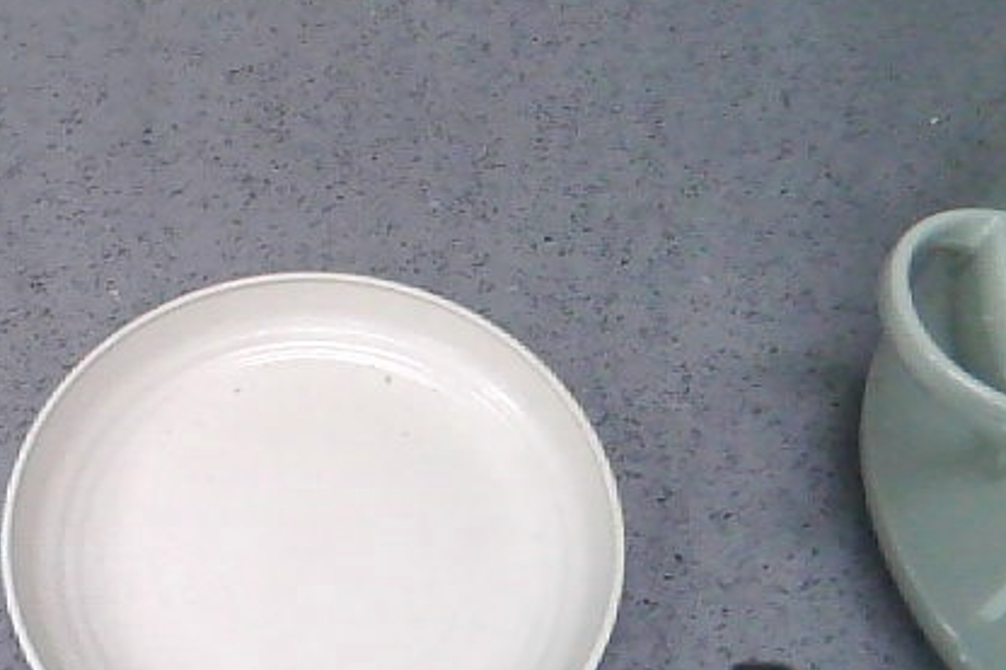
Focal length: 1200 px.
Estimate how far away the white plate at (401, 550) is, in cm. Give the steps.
Physical size ≈ 19.3 cm
Edge pixels: (3, 550), (622, 550)
Size in pixels = 622 − 3 = 619 px
Depth = focal length × physical size / size in pixels = 1200 × 19.3 / 619 = 37.4 cm
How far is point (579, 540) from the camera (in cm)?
39.1
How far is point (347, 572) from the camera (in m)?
0.394
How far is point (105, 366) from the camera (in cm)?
41.2
